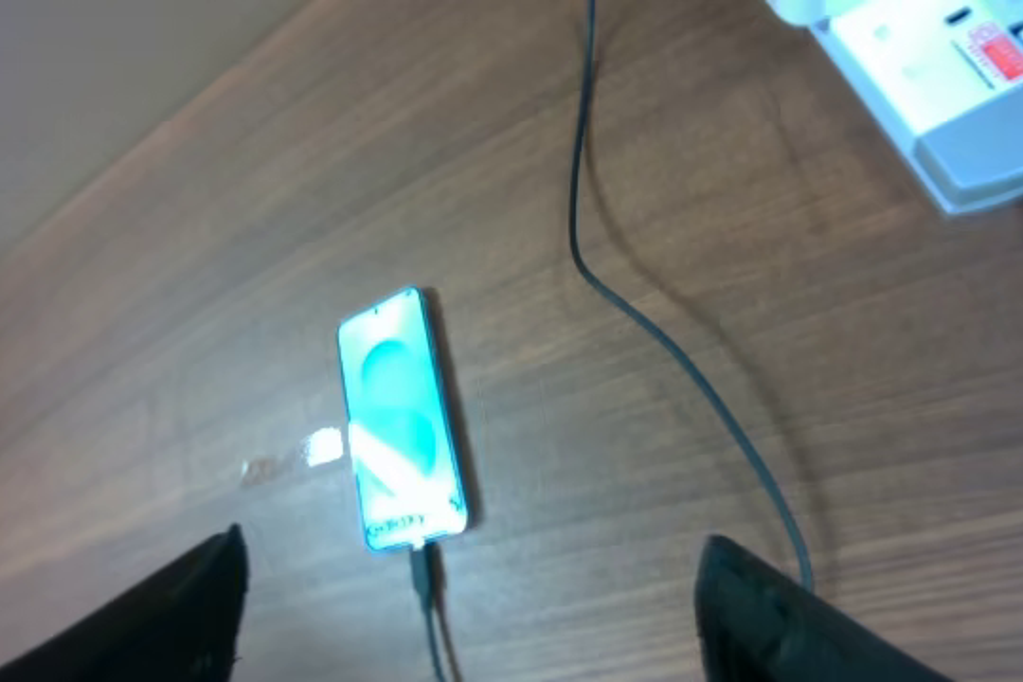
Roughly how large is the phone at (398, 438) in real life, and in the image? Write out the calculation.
Actual span: about 14.4 cm
Endpoints: (372, 308), (420, 544)
Span in pixels = sqrt((420 - 372)^2 + (544 - 308)^2) = 241 px
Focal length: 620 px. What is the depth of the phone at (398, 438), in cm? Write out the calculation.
Distance from the camera = focal length * actual span / span in pixels = 620 * 14.4 / 241 = 37.0 cm
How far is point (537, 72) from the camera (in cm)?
37.2
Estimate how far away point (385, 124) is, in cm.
43.0
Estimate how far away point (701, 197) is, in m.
0.301
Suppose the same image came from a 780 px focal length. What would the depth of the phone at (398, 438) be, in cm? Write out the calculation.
Distance from the camera = focal length * actual span / span in pixels = 780 * 14.4 / 241 = 46.6 cm
